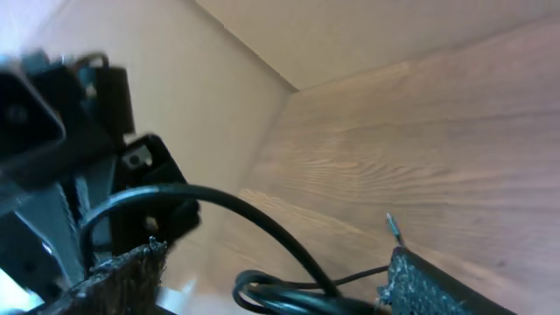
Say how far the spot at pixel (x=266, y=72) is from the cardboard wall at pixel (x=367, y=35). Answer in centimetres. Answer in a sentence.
The real-world distance between the spot at pixel (x=266, y=72) and the cardboard wall at pixel (x=367, y=35) is approximately 48 cm.
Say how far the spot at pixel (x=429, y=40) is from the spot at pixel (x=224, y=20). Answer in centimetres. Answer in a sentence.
The real-world distance between the spot at pixel (x=429, y=40) and the spot at pixel (x=224, y=20) is approximately 58 cm.
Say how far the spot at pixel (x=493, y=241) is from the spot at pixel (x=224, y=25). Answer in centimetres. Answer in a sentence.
The real-world distance between the spot at pixel (x=493, y=241) and the spot at pixel (x=224, y=25) is approximately 86 cm.
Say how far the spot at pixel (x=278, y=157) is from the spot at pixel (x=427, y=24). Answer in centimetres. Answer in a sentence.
The real-world distance between the spot at pixel (x=278, y=157) and the spot at pixel (x=427, y=24) is approximately 50 cm.
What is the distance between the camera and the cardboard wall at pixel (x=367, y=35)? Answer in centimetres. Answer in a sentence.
The camera is separated from the cardboard wall at pixel (x=367, y=35) by 62 cm.
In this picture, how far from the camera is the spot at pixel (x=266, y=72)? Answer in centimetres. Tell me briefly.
The depth of the spot at pixel (x=266, y=72) is 103 cm.
